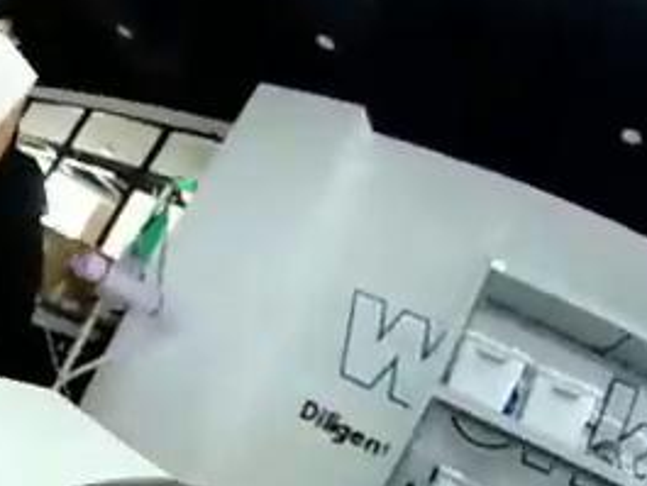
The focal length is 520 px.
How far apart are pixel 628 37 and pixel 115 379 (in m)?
3.039

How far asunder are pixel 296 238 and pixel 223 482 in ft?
4.523

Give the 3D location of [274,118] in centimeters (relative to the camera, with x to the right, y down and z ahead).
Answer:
(-28.1, -76.6, 310.5)

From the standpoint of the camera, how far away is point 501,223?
107.96 inches

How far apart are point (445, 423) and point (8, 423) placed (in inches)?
83.57

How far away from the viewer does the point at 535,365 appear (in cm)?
185.9

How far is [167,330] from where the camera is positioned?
8.983 ft

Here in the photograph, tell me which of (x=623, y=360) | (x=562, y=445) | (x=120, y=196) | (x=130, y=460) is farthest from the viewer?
(x=120, y=196)

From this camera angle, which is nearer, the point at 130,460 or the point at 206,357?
the point at 130,460

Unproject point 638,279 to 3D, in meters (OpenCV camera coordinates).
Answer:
(1.727, 0.132, 2.449)

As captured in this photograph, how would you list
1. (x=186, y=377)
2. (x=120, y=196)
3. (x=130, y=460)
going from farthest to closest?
(x=120, y=196) > (x=186, y=377) > (x=130, y=460)

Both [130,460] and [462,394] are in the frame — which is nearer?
[130,460]

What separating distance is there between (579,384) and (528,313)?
0.606 meters

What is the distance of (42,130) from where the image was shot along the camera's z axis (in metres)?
4.576

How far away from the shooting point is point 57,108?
182.32 inches

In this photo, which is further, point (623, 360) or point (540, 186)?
point (540, 186)

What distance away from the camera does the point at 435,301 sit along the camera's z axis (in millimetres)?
2652

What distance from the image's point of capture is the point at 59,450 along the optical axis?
2.356 ft

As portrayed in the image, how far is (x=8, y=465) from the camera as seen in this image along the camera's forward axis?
549mm

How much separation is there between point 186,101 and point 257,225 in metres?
1.734

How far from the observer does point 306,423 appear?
2.535m

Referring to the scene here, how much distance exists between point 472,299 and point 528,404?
1.521ft

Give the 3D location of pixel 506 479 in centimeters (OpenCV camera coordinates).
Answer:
(93.4, 110.9, 223.4)
